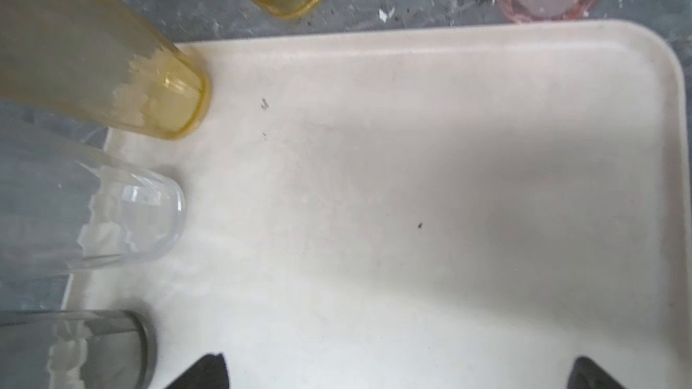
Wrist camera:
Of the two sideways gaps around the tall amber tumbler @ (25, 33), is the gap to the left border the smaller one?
yes
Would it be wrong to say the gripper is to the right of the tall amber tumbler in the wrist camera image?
no
